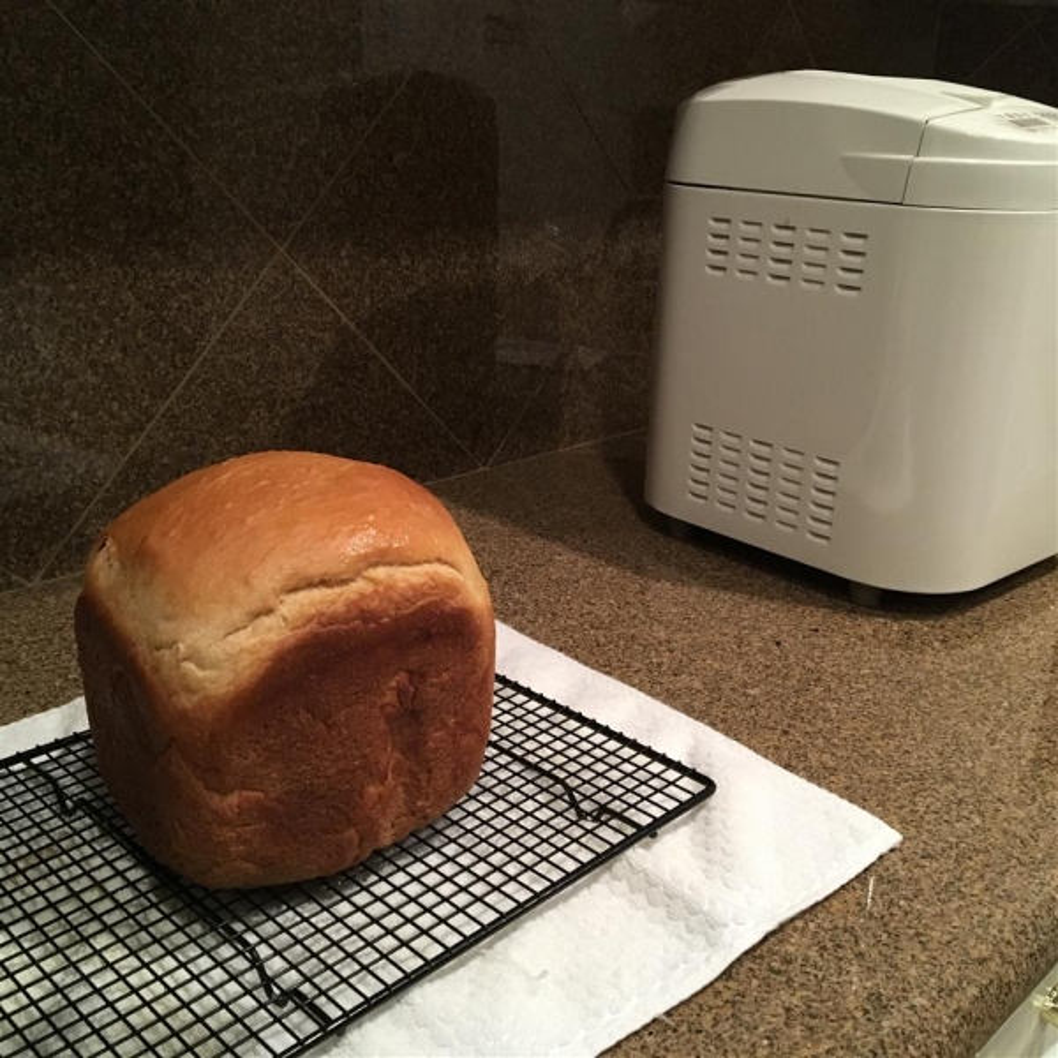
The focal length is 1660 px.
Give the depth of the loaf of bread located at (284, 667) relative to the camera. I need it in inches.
I'd say 25.0 inches.

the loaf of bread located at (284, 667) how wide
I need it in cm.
That'd be about 16.8 centimetres.

